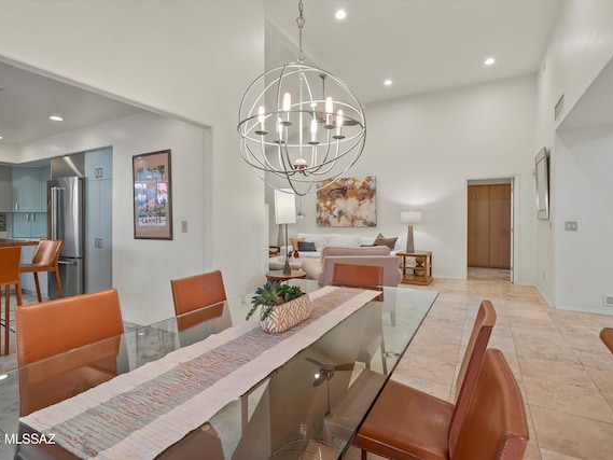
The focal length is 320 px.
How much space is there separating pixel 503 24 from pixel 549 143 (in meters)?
1.80

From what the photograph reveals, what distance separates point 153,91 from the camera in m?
2.52

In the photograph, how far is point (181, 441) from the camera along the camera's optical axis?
31.3 inches

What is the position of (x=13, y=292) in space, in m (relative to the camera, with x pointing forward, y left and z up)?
(5.51, 5.01, -1.07)

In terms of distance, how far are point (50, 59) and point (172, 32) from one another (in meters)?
1.11

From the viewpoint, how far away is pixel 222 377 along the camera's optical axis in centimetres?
107

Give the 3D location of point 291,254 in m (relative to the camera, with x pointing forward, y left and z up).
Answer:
(7.04, 0.33, -0.54)

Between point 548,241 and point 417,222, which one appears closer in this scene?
point 548,241

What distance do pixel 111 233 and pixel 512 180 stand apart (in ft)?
22.6

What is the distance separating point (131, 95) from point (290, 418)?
241cm

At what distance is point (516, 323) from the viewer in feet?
12.3

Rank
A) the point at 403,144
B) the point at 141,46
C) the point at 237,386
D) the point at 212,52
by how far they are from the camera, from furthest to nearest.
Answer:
the point at 403,144 → the point at 212,52 → the point at 141,46 → the point at 237,386

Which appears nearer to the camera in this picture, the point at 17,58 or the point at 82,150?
the point at 17,58

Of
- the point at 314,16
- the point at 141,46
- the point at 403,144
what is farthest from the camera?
the point at 403,144

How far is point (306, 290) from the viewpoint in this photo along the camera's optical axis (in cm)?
252

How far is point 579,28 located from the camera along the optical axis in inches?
132

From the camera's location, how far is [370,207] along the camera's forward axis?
747 centimetres

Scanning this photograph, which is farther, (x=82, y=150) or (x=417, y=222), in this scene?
(x=417, y=222)

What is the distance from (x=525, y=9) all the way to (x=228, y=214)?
463cm

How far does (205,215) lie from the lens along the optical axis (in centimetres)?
325

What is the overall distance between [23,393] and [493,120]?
748 cm

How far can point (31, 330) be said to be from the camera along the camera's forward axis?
1304 mm

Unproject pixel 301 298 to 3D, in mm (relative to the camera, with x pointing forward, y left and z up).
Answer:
(1626, 27, -348)
